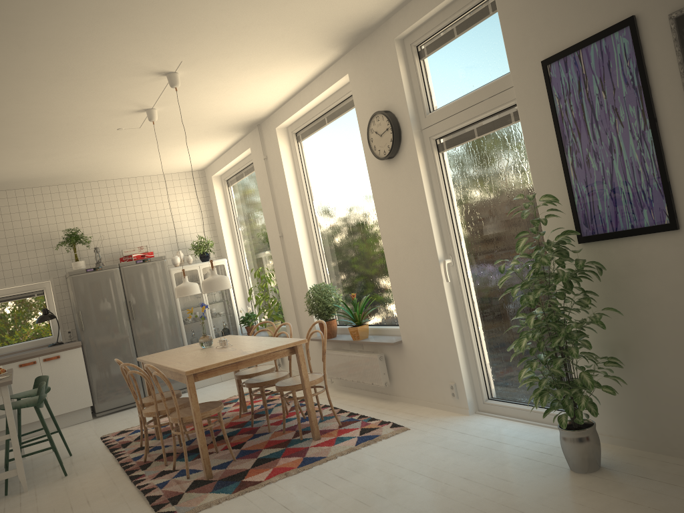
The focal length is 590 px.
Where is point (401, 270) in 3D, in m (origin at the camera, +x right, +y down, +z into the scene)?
(0.47, 0.14, 4.65)

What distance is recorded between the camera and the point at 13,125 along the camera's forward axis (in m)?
4.92

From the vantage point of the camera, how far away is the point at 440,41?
4.01 m

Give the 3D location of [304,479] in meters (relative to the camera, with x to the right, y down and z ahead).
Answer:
(-0.23, 1.39, 3.61)

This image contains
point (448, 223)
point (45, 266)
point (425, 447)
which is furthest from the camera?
point (45, 266)

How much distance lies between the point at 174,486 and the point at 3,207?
4915mm

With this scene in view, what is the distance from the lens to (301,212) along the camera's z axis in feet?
20.5

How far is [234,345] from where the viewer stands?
485cm

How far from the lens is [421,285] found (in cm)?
447

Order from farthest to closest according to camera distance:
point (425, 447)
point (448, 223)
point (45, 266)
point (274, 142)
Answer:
point (45, 266), point (274, 142), point (448, 223), point (425, 447)

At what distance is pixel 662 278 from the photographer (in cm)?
281

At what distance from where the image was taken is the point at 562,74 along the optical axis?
10.1 feet

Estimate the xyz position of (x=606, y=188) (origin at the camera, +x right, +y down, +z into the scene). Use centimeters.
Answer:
(133, -32, 297)

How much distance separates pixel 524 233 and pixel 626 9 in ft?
3.73

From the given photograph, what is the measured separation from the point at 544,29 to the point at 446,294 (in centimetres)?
187

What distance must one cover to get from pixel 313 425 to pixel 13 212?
5091mm

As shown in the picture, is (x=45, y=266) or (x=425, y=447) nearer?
(x=425, y=447)

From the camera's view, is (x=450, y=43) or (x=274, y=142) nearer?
(x=450, y=43)

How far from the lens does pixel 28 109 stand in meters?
4.61

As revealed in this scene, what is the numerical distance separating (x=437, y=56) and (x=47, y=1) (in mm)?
2395

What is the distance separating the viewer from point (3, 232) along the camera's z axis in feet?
23.4

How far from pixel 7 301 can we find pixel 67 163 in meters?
2.03

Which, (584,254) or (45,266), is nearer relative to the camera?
(584,254)
